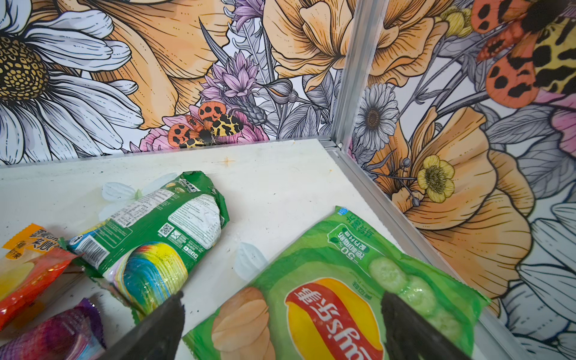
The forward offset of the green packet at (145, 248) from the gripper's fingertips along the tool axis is 0.095 meters.
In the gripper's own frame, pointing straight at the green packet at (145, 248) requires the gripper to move down.
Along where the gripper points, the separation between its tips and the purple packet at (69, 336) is 0.029 meters.
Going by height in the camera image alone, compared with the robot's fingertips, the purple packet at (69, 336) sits lower.
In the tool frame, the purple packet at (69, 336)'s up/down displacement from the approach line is 0.072 meters down.
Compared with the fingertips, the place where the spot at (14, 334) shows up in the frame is lower.
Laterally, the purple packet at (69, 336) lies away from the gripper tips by 0.159 meters to the left.
